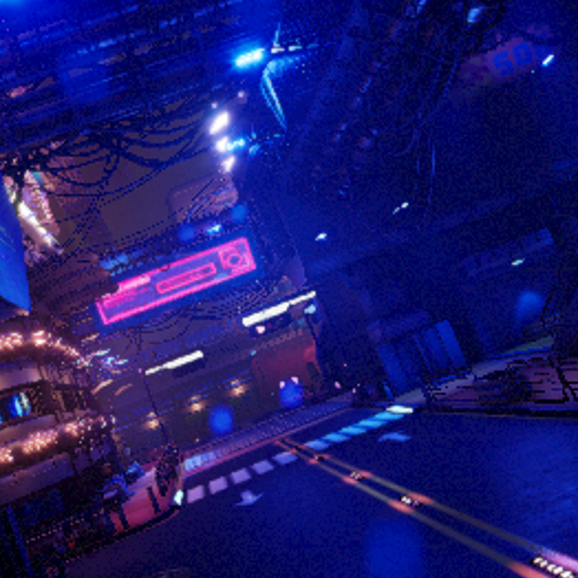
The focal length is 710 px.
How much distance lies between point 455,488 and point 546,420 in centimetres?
469

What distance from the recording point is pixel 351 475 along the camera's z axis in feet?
68.7

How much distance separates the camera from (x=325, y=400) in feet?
181

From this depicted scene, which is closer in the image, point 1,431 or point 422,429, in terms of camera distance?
point 422,429

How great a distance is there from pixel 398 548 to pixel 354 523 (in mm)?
2848

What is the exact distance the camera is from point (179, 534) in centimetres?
2176

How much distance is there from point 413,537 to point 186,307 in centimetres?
4460

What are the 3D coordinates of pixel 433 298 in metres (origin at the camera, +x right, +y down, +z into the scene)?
(7.62, 0.58, 38.91)

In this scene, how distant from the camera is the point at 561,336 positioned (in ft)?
97.2

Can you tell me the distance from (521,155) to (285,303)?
15.3 metres

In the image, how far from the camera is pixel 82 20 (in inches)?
998

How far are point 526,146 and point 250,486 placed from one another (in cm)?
2476

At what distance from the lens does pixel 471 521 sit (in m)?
12.7

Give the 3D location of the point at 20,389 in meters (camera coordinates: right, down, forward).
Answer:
(-12.52, 4.68, 31.72)

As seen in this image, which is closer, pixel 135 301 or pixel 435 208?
pixel 435 208

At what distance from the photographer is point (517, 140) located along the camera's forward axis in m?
40.0

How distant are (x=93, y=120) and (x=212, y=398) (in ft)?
183

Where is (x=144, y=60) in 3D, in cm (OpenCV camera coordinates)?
(-551, -854, 2627)

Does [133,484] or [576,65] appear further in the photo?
[133,484]

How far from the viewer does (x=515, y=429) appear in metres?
19.1

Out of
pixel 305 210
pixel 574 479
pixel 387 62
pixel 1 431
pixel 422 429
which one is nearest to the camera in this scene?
pixel 574 479

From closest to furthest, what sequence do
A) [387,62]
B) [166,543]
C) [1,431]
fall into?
[166,543], [387,62], [1,431]

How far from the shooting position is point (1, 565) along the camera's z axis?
53.0ft
